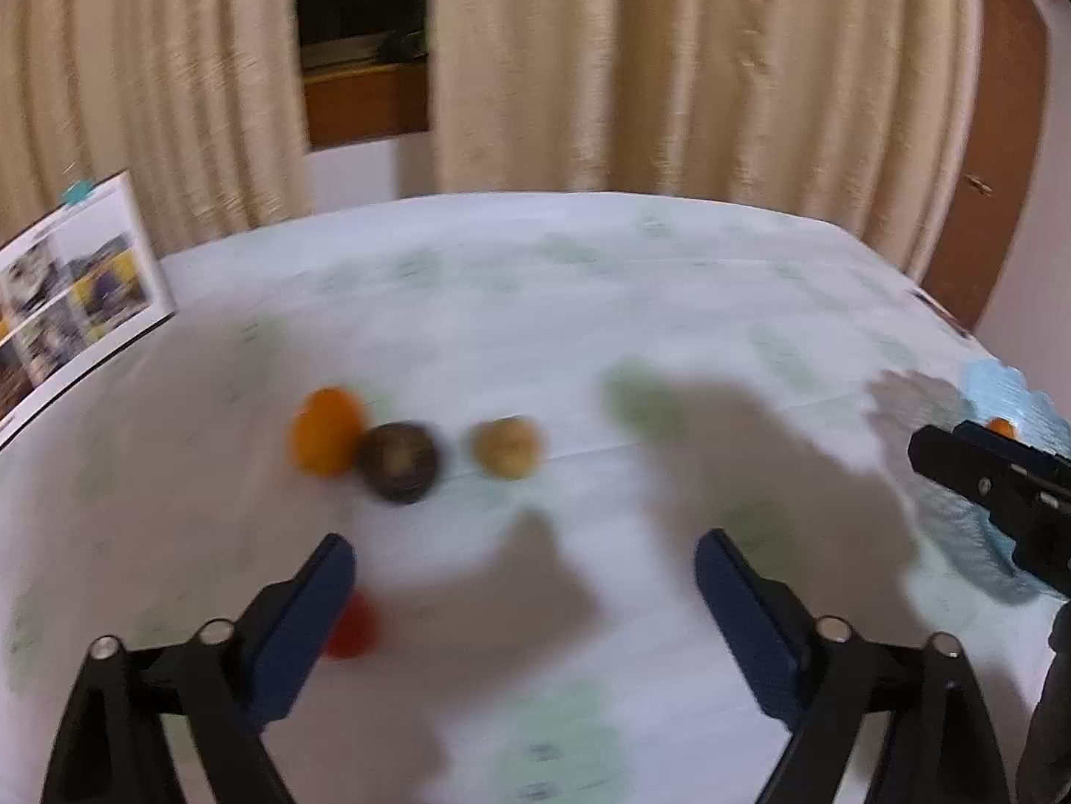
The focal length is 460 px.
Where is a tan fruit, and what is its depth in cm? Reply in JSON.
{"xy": [506, 447], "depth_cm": 19.3}
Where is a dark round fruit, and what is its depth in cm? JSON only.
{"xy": [399, 463], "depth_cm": 18.2}
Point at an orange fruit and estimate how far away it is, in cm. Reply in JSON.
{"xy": [325, 430], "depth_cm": 18.5}
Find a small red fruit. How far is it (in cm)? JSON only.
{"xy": [352, 628], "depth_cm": 13.3}
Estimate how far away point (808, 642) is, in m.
0.063
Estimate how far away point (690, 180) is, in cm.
67.5
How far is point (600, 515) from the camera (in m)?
0.191
